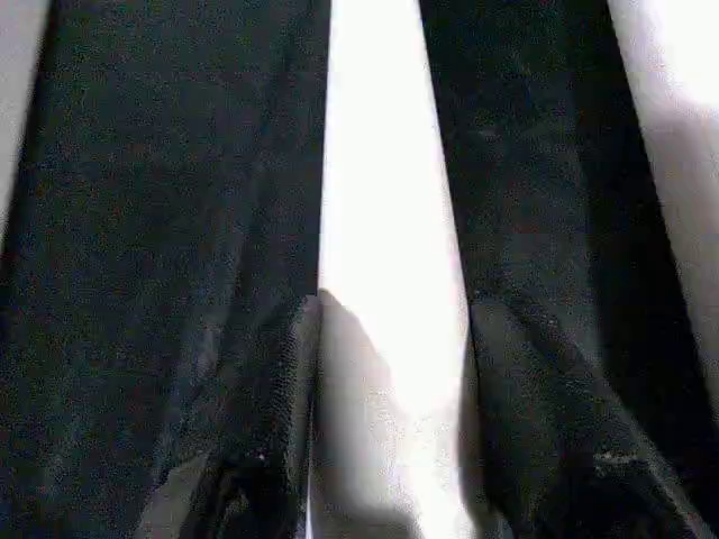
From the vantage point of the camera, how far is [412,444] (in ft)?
0.275

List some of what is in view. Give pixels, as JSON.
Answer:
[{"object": "white tube", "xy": [389, 292]}]
